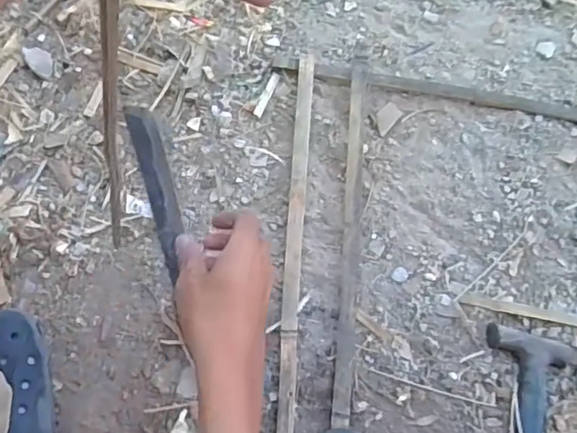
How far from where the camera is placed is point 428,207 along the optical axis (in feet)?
2.447

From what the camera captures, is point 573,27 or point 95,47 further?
point 573,27

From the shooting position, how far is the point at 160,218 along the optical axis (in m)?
0.683

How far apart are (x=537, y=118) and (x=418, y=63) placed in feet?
0.580

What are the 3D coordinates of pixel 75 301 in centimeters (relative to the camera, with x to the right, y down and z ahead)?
(-24.8, 9.8, 64.7)

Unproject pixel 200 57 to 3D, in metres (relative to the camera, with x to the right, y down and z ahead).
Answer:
(-0.122, -0.220, 0.761)

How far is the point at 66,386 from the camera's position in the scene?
24.36 inches

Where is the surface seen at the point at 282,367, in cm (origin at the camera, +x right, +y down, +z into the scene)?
(-0.9, 16.6, 64.3)

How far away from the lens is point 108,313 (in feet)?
2.138

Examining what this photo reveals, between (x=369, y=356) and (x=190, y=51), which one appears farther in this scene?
(x=190, y=51)

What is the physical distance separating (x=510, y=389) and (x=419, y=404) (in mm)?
104

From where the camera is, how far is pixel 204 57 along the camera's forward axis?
762 mm

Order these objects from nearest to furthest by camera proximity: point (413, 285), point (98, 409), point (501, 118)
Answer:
point (98, 409), point (413, 285), point (501, 118)

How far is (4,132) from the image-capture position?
68.9cm

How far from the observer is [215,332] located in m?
0.401

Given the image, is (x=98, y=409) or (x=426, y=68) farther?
(x=426, y=68)

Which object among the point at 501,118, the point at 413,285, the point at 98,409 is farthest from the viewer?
the point at 501,118

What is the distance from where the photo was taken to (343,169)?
0.749 metres

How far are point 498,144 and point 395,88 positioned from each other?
15.6cm

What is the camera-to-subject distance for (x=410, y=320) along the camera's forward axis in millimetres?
693

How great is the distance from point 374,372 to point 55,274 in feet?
1.267

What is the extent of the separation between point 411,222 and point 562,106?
0.941 feet

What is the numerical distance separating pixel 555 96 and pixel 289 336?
50.7 cm
